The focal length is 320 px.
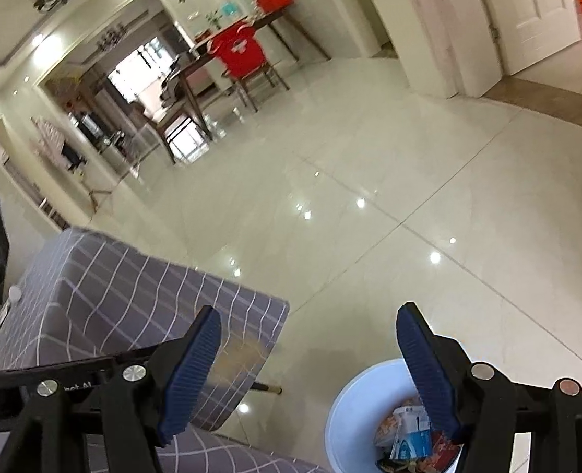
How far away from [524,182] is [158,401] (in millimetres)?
1165

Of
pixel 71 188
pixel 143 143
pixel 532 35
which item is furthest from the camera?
pixel 143 143

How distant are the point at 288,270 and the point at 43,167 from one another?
148.55 inches

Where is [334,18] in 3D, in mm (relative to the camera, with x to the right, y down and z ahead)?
(354, -1869, 2275)

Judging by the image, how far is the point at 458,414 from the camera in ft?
0.206

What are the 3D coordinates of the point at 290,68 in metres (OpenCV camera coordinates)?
(-0.025, -1.969, 3.405)

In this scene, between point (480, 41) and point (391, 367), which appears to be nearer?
point (391, 367)

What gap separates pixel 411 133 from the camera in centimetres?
137.8

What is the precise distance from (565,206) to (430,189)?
1.664ft

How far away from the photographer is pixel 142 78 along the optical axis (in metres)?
4.082

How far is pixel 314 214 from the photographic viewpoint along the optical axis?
4.432ft

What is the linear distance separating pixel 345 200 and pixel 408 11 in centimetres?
93.5

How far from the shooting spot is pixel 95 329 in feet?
1.039

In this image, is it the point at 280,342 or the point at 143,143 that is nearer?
the point at 280,342

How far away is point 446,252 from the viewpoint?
0.893m

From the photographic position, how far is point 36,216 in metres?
2.659

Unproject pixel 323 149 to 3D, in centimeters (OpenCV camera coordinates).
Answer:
(17.5, -46.7, 168.0)

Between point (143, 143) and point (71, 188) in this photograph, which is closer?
point (71, 188)

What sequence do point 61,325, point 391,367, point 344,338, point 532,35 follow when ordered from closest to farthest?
1. point 61,325
2. point 391,367
3. point 344,338
4. point 532,35

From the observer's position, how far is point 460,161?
43.33 inches

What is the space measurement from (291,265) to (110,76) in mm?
4624

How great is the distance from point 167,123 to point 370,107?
2049 mm

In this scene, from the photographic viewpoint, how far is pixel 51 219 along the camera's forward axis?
3.024 m
